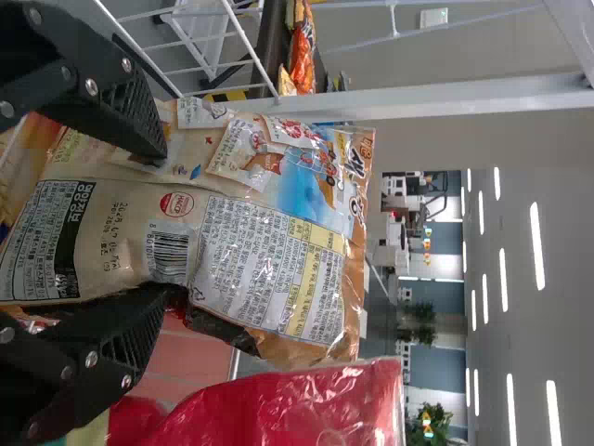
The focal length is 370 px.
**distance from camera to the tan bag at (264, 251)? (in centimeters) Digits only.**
15.4

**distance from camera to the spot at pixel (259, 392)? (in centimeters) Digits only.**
13.8

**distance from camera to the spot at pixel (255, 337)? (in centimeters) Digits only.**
15.4

